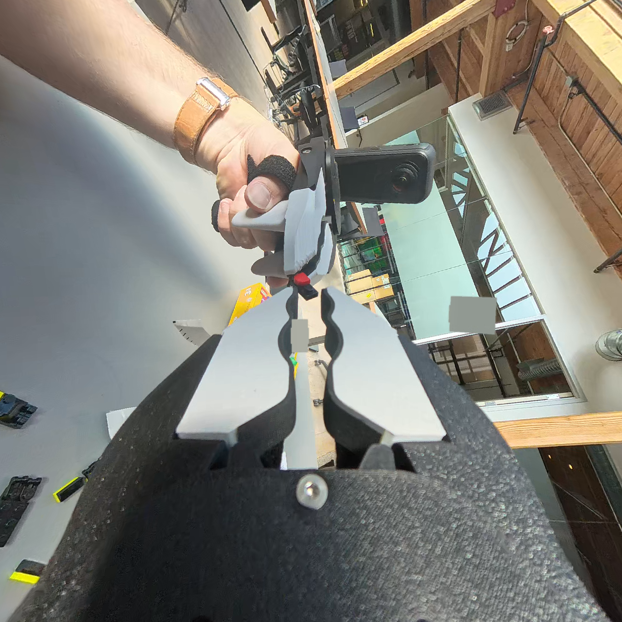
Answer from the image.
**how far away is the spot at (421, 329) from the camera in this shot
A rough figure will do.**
3.8 m

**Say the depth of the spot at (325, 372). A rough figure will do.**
2.7 m

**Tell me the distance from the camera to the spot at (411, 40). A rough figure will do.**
3.5 m

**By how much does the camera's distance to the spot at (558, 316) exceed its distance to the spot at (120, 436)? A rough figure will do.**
3.1 m

